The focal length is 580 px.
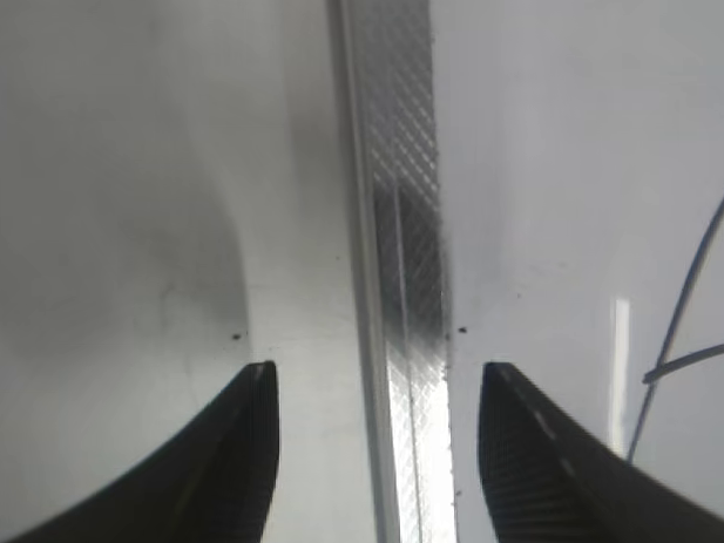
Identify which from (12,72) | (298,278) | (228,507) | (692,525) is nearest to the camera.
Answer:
(692,525)

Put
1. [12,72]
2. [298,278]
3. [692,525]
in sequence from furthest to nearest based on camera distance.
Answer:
[298,278]
[12,72]
[692,525]

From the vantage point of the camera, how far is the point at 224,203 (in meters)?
0.127

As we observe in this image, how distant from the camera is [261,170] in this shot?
0.127 metres

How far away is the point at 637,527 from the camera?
0.067 metres

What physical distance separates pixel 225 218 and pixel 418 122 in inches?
1.87

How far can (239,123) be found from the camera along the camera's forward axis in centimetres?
12.3

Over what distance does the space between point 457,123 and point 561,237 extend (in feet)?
0.129

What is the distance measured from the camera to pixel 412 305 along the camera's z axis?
0.137m

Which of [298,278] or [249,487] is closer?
[249,487]

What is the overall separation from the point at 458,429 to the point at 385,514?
1.22 inches

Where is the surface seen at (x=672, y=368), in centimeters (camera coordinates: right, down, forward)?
(8.5, 2.6, 16.0)

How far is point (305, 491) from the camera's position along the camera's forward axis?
0.150 meters

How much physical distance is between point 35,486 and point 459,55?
0.442 ft

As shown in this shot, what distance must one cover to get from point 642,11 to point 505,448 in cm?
10.3

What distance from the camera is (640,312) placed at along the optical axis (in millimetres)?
153

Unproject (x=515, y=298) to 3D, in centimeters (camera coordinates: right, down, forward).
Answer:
(3.8, 0.7, 14.3)

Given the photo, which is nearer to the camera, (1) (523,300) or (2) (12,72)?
(2) (12,72)

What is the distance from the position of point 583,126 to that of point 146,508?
119 millimetres

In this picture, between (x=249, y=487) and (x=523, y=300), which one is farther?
(x=523, y=300)

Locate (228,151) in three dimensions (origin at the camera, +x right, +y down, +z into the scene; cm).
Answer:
(-2.9, -2.6, 12.4)

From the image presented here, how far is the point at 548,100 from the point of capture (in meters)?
0.132

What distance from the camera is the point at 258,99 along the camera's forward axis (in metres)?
0.123
